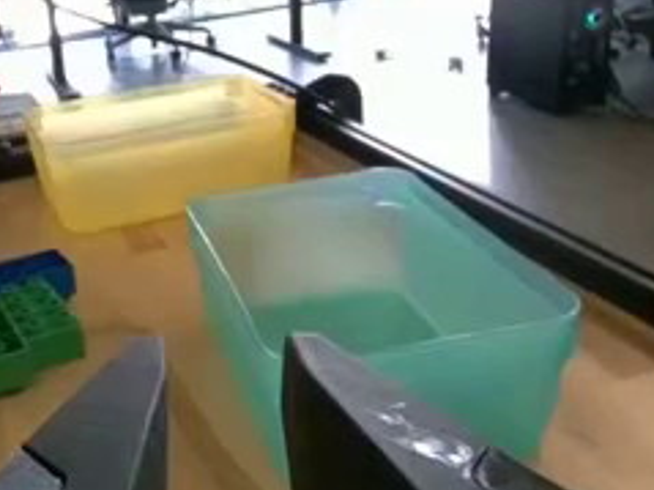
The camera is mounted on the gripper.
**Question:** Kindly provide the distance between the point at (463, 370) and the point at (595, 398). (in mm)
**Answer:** The distance is about 104 millimeters.

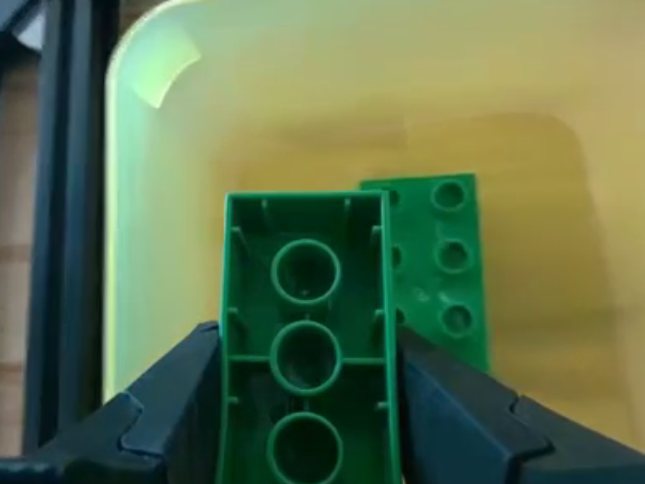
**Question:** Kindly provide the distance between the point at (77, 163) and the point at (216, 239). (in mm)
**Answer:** The distance is about 53 millimeters.

